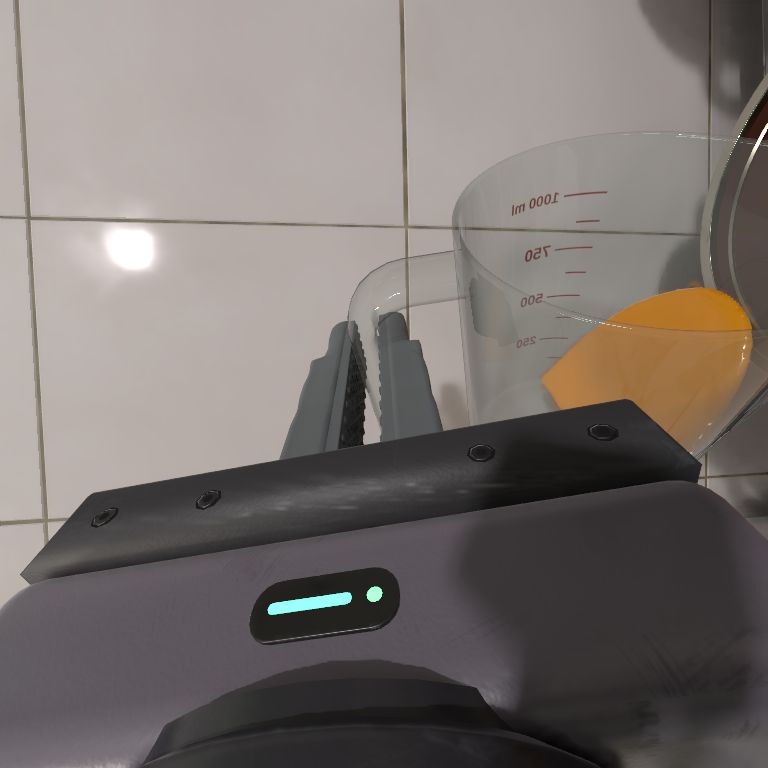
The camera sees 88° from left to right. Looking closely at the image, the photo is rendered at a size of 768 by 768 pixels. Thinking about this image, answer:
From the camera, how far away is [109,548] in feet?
0.219

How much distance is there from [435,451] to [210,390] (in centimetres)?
24.1

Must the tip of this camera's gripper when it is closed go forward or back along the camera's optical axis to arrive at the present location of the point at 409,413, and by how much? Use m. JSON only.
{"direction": "back", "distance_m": 0.082}

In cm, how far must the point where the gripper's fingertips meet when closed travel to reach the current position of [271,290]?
12.7

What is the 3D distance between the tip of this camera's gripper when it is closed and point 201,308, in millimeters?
152

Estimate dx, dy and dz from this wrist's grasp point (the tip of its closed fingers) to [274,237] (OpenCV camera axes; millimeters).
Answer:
(-71, -83, 91)

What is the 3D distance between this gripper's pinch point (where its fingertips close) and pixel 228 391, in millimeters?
140

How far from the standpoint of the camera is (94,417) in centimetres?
26.5

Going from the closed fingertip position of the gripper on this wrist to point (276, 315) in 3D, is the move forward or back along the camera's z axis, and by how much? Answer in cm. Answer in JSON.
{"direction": "forward", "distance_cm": 9.3}

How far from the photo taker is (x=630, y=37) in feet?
1.001

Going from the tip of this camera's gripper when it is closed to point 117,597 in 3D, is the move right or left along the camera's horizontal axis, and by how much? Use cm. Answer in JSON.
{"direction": "left", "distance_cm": 3.3}

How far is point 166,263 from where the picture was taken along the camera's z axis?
267mm

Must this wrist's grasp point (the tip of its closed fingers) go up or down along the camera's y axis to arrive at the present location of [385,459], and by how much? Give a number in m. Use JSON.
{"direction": "down", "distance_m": 0.034}

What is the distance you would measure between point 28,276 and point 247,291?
138 millimetres

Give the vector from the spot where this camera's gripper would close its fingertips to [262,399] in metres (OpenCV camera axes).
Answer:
(-0.081, 0.031, 0.094)

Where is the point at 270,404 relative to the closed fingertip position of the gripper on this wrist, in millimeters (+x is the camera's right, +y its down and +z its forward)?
(-75, 35, 95)

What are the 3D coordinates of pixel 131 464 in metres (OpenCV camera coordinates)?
(-0.173, 0.055, 0.269)

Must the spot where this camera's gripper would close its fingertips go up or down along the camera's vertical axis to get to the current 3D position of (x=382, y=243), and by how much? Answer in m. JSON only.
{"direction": "up", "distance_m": 0.082}

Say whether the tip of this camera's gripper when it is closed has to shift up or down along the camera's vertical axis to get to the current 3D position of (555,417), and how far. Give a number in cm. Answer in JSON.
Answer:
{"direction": "down", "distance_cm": 2.6}

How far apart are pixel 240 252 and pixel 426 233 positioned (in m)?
0.134
